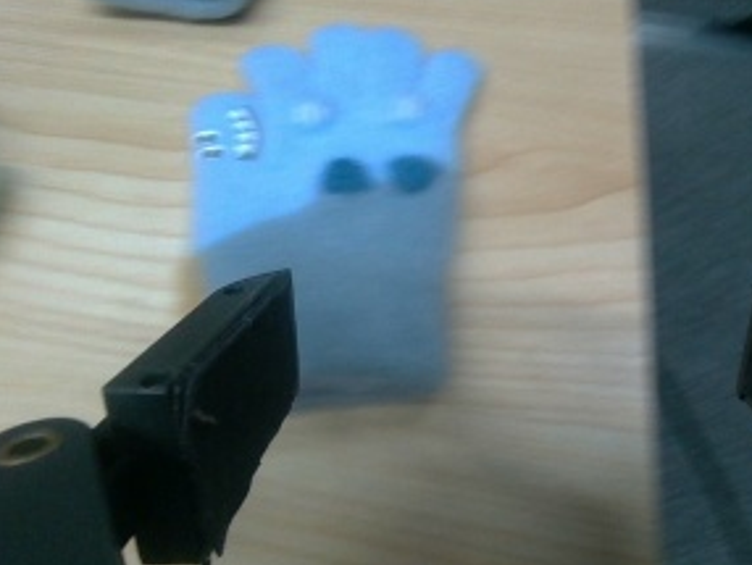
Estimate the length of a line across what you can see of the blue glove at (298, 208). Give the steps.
Physical size: about 7.0 cm
Edge pixels: (197, 197), (453, 226)
Size in the image = sqrt((453 - 197)^2 + (226 - 197)^2) = 258 px
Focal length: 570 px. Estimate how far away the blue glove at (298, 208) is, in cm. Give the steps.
Depth = focal length * physical size / size in the image = 570 * 7.0 / 258 = 15.5 cm
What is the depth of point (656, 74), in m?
1.091
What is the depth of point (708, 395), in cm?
78.1
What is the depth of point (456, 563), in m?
0.120
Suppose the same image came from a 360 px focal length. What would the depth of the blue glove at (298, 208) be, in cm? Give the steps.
Depth = focal length * physical size / size in the image = 360 * 7.0 / 258 = 9.8 cm
